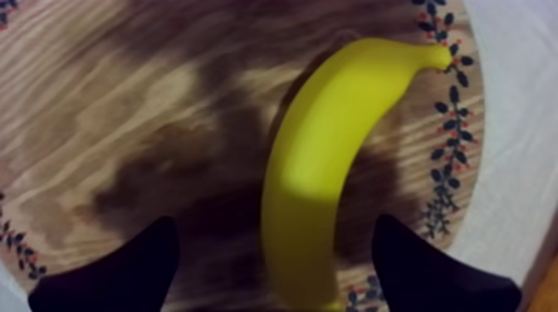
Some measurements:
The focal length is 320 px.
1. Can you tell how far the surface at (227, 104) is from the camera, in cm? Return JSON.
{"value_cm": 14.1}
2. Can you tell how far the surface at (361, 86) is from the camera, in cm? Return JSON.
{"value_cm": 11.3}
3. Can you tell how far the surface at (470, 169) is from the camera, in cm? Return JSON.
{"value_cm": 14.6}
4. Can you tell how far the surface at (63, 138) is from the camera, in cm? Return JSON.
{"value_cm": 13.5}
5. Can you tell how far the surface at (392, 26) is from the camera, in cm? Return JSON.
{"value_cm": 13.7}
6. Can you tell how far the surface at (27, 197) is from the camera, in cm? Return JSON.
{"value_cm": 13.6}
